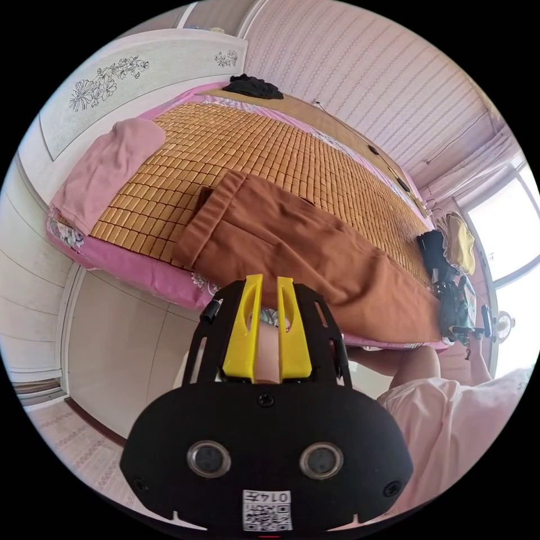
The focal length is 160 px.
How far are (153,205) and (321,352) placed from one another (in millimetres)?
413

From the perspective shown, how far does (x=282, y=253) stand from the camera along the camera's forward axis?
0.953 ft

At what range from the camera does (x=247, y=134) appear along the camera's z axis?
0.469 metres

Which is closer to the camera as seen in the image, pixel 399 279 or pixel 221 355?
pixel 221 355

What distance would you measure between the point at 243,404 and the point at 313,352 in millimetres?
38

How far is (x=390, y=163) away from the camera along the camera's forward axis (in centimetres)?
114.1

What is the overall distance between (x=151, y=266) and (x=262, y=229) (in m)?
0.234

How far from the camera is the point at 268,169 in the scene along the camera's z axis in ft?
1.404

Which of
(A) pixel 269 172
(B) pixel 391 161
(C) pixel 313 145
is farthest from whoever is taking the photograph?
(B) pixel 391 161

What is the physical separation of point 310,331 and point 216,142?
61.9 cm

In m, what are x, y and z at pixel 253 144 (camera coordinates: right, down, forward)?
(-0.065, -0.467, 0.452)

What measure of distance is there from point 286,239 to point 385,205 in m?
0.724

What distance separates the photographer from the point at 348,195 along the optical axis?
1.791ft

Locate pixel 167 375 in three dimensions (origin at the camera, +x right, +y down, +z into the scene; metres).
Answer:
(-0.522, 0.498, 0.593)

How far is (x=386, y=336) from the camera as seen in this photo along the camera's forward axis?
0.371 meters

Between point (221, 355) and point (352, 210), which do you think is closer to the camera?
point (221, 355)

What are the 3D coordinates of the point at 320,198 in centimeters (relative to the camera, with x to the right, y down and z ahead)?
(15.7, -24.9, 46.7)

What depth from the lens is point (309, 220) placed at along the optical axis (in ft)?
1.164

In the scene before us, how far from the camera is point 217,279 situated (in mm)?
252

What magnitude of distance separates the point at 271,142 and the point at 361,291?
2.033 feet

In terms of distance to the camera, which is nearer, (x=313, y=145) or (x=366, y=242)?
(x=366, y=242)

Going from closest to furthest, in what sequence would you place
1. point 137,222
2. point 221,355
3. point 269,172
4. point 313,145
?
point 221,355 < point 137,222 < point 269,172 < point 313,145

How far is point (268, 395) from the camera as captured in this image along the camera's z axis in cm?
4.8
